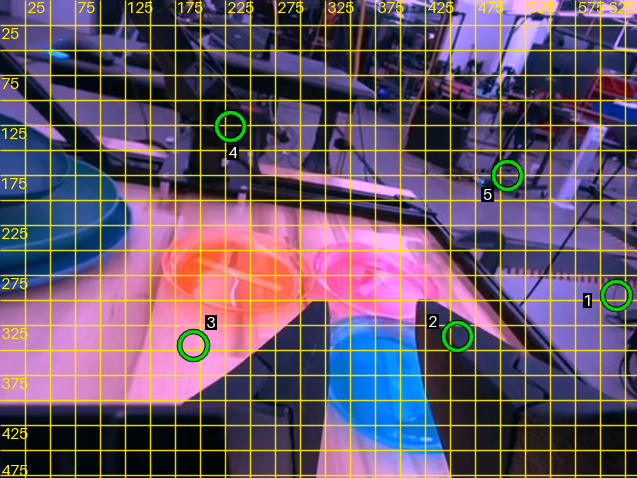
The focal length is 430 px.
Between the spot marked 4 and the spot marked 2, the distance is 57.5 centimeters.
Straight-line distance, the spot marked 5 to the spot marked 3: 448.3 centimeters.
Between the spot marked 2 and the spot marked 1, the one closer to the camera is the spot marked 2.
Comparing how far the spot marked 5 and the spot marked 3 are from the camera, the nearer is the spot marked 3.
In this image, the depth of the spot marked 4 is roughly 60.9 centimeters.
